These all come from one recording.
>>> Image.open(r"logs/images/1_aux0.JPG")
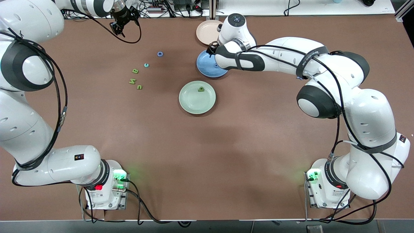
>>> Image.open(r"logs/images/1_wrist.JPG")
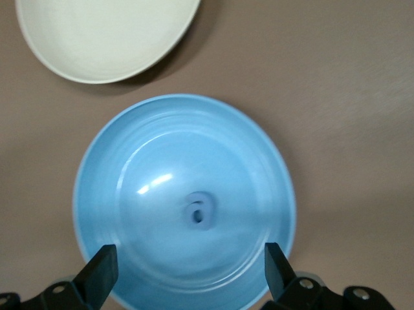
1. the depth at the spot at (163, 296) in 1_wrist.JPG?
22.9 cm
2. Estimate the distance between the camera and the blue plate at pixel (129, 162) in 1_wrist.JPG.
24.4 cm
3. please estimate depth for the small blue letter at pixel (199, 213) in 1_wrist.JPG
23.4 cm
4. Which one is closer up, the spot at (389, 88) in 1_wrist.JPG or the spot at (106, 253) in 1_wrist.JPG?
the spot at (106, 253) in 1_wrist.JPG
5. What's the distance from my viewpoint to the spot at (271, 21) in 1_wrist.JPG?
22.4 cm
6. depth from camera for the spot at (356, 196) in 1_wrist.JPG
20.7 cm
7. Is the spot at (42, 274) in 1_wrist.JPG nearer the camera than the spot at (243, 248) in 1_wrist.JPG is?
no
